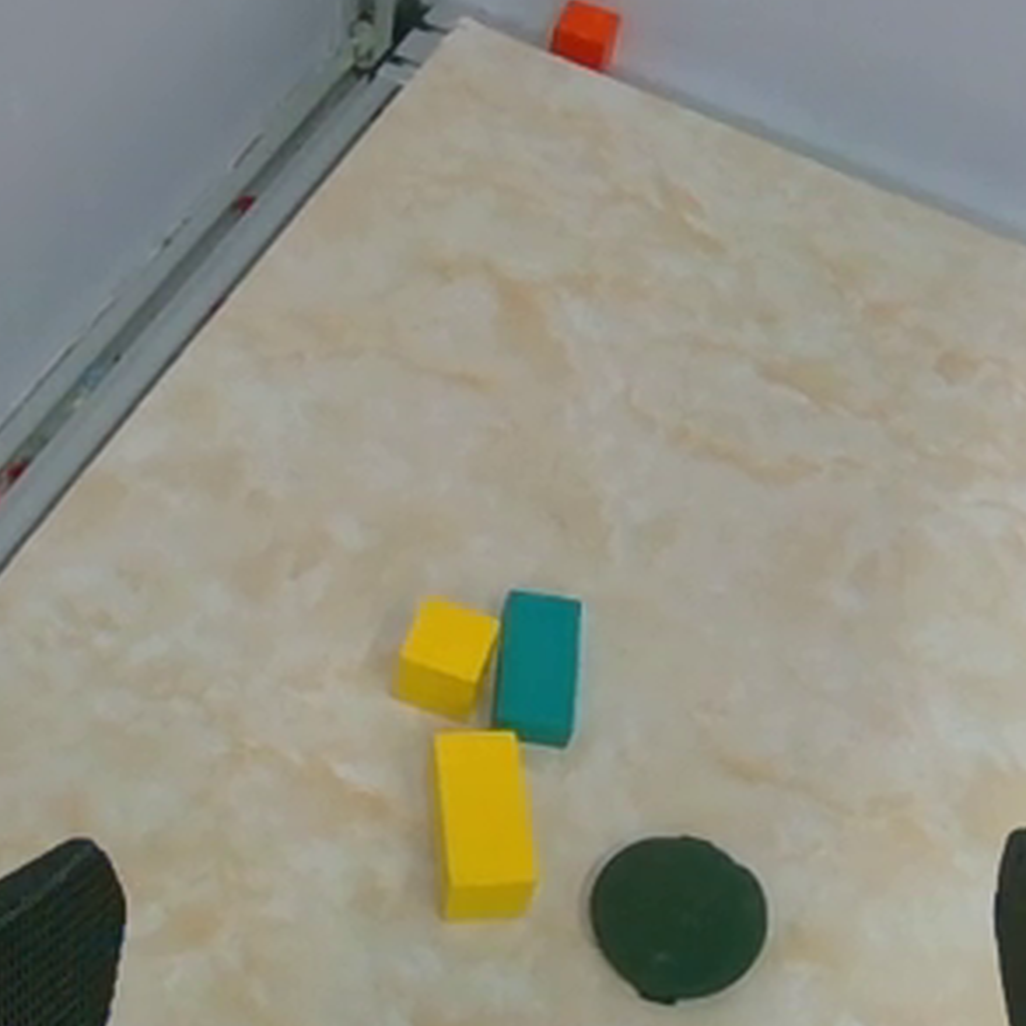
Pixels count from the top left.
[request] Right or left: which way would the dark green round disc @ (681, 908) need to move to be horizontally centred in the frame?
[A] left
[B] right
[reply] A
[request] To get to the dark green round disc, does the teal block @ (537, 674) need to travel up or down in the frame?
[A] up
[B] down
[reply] B
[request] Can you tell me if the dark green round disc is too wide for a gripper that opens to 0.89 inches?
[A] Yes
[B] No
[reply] A
